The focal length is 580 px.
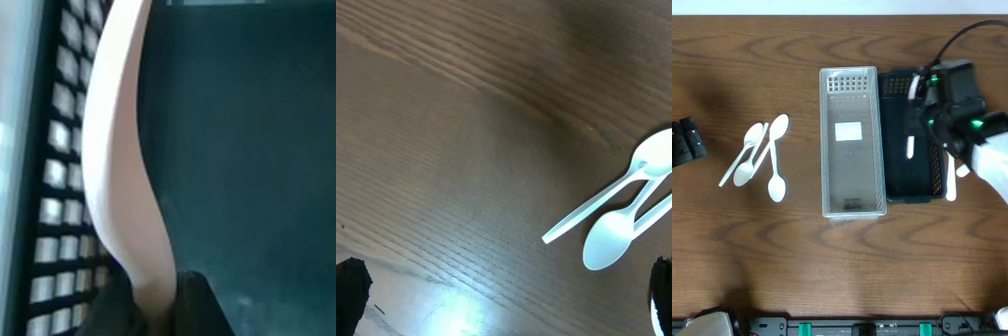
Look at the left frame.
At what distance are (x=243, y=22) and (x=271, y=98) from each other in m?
0.03

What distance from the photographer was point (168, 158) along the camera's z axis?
23.0 cm

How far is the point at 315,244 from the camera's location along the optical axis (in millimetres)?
212

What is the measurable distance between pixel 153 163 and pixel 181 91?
31mm

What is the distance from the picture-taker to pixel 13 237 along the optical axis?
0.578ft

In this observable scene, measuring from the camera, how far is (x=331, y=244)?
8.30 inches

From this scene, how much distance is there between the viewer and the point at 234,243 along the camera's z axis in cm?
22.0

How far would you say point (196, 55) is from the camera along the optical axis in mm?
230

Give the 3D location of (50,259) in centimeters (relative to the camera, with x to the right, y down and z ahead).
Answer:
(-4.0, 3.1, 19.9)

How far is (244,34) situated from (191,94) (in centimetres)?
3.2

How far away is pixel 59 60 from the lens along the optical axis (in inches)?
7.56

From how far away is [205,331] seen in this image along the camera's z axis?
0.08m

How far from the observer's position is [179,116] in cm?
23.0

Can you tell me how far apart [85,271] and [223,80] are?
0.09 metres

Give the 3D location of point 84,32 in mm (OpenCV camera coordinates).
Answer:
(-31, -50, 208)

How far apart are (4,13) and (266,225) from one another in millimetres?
150

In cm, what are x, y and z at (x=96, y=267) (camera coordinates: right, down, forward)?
(-2.9, 4.0, 23.7)
